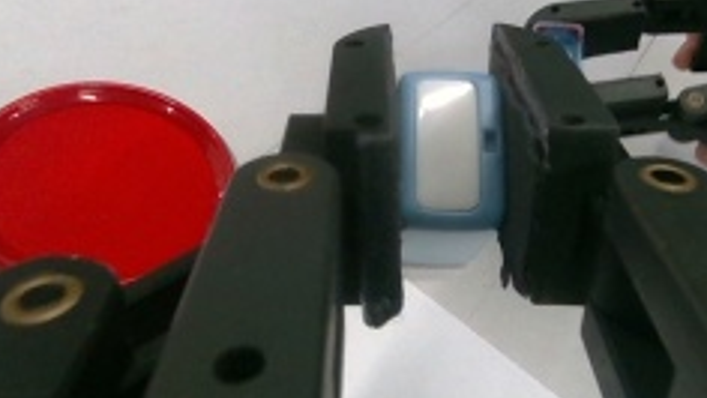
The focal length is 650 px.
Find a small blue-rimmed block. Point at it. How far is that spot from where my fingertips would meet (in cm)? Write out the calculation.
Where the fingertips would meet: pixel (424, 115), depth ≈ 10.8 cm
Small blue-rimmed block: pixel (450, 106), depth ≈ 10.2 cm
Ahead = object depth - fingertip depth = 10.2 - 10.8 = -0.6 cm
Right of the fingertips ≈ 0.4 cm
Down from the fingertips ≈ -0.1 cm
Straight-line distance = √(ahead² + right² + down²) = √((-0.6)² + 0.4² + (-0.1)²) = 0.7 cm
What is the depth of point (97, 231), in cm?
17.7
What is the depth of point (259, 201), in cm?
7.4
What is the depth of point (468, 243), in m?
0.105
